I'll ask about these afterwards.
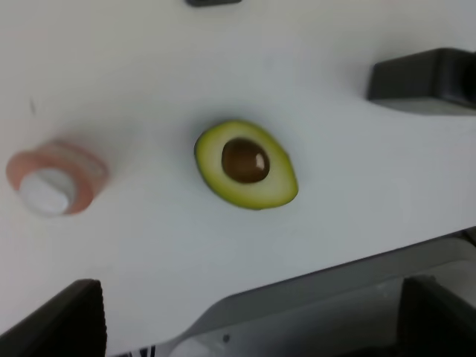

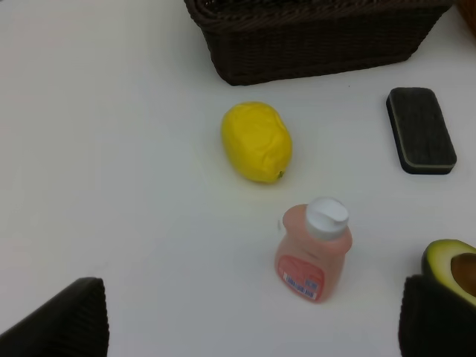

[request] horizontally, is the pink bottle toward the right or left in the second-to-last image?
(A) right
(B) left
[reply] B
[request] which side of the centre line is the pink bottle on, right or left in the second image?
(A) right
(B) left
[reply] A
